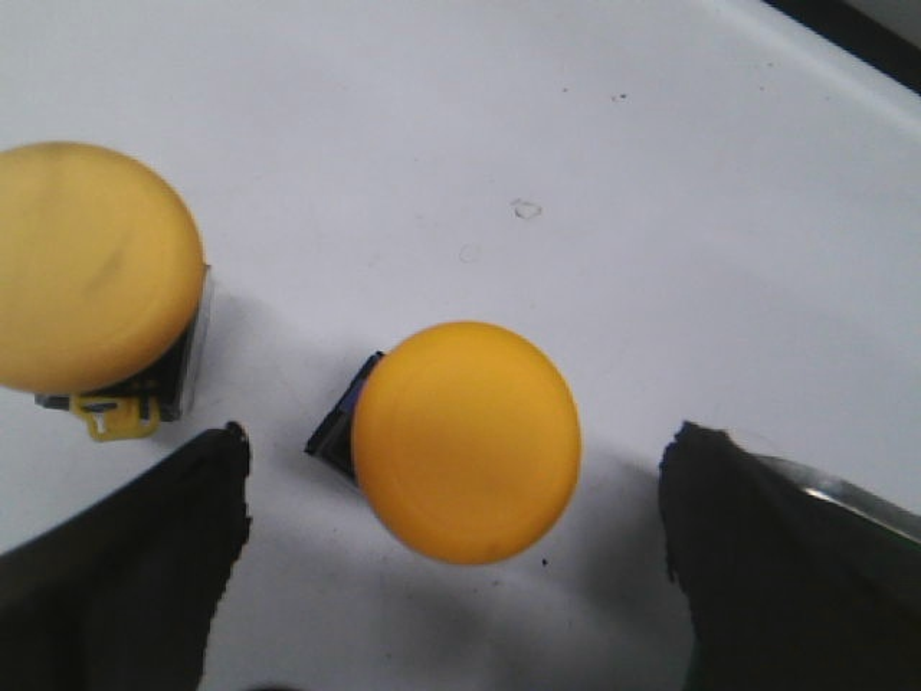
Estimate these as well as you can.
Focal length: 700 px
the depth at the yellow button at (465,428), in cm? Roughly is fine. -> about 11cm
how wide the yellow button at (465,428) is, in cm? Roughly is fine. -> about 4cm
